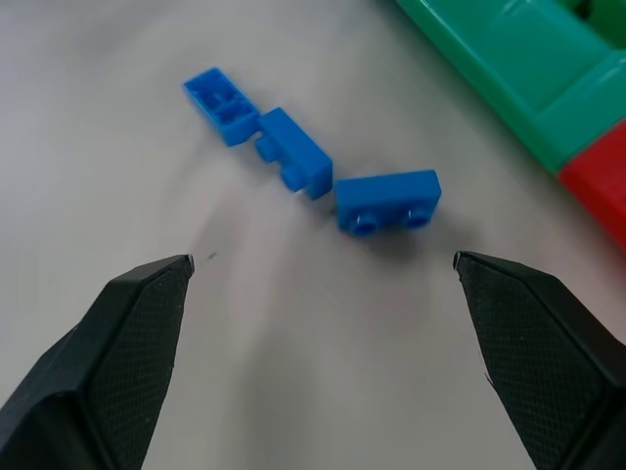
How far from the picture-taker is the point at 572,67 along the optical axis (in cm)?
10.8

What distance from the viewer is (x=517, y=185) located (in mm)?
130

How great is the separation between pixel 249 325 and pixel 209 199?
53 millimetres

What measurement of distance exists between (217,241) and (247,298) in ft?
0.084

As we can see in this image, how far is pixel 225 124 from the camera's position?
0.146 m

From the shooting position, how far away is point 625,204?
0.099 metres

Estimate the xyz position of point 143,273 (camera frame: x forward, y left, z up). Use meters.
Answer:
(0.080, 0.034, -0.008)

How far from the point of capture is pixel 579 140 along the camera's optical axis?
106mm

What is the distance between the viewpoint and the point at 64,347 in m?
0.060

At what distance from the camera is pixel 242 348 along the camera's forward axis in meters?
0.115

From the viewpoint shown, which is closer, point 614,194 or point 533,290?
point 533,290

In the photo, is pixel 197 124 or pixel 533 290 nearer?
pixel 533 290

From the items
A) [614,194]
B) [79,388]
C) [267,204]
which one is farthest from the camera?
[267,204]

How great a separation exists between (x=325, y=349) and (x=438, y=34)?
0.382 feet

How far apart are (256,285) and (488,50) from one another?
10.7cm

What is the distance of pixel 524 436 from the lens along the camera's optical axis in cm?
7.0

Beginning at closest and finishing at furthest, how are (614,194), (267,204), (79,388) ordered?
(79,388) < (614,194) < (267,204)

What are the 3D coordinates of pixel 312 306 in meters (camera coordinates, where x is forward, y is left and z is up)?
(0.121, -0.001, -0.023)

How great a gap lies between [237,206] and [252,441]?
0.080 m

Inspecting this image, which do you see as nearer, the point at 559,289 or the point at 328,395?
the point at 559,289

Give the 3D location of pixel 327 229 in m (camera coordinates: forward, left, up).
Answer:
(0.135, -0.007, 0.002)

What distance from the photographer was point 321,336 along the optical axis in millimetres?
114

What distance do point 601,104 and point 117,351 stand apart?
13.0 cm
